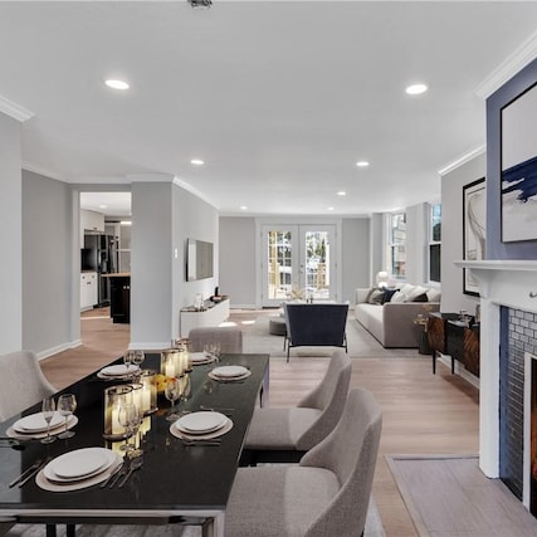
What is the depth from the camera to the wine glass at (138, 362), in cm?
239.9
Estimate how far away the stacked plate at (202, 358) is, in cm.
254.4
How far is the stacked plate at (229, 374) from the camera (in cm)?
222.9
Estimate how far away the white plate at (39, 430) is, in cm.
150.9
